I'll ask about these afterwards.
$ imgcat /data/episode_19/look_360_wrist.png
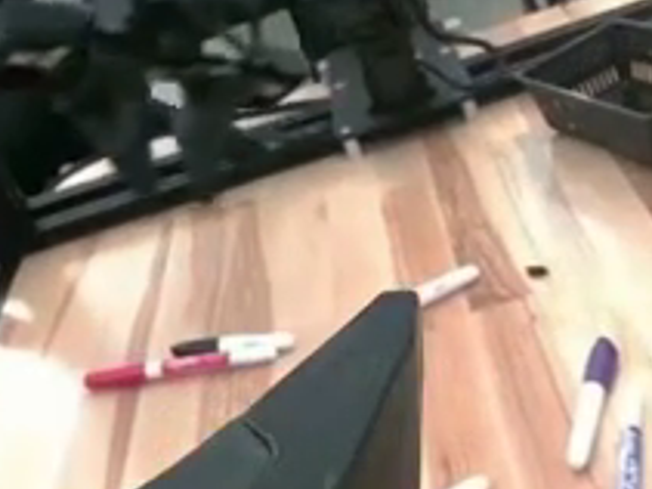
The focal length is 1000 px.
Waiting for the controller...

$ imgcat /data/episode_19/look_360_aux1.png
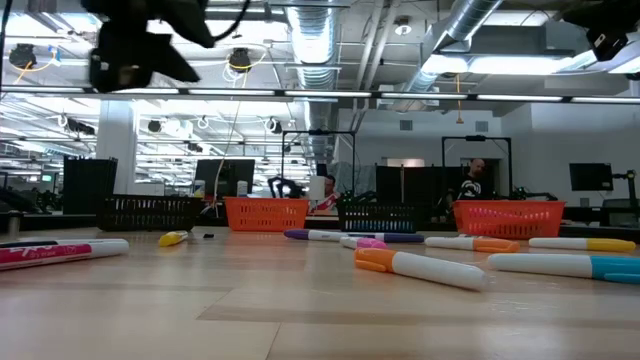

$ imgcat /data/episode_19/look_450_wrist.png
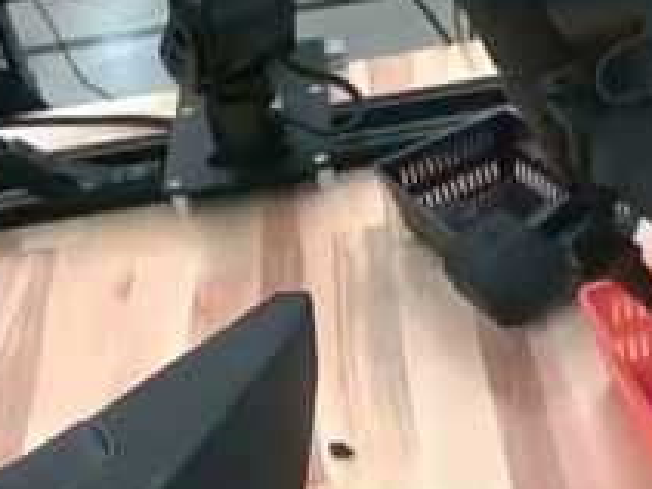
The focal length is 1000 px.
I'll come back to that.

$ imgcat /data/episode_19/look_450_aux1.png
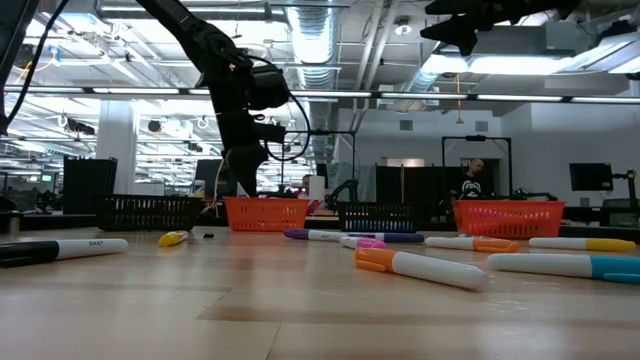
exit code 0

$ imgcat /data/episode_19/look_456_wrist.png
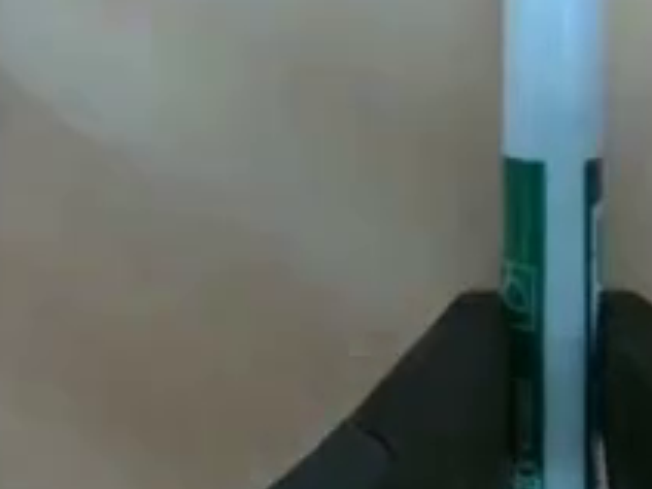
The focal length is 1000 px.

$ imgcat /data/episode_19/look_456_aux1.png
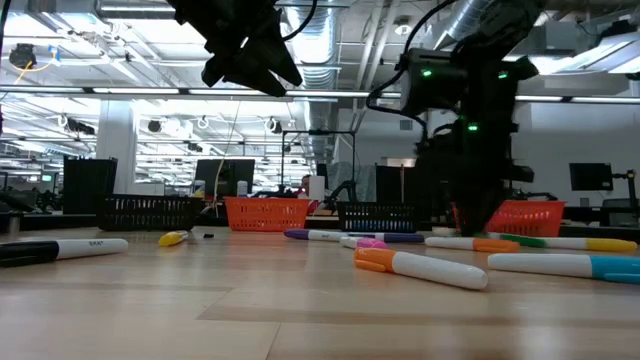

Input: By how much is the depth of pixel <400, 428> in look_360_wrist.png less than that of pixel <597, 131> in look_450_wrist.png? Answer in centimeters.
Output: 30.9 centimeters.
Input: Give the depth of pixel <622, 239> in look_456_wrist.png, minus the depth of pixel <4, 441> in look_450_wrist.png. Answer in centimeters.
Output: -48.9 centimeters.
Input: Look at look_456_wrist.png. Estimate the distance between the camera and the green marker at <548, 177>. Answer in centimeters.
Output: 10.1 centimeters.
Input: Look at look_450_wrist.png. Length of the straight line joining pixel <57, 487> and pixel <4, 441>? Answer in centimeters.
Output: 56.1 centimeters.
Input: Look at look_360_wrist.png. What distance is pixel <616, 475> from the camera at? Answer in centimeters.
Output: 46.8 centimeters.
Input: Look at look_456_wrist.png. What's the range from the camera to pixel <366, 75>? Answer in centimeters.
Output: 10.9 centimeters.
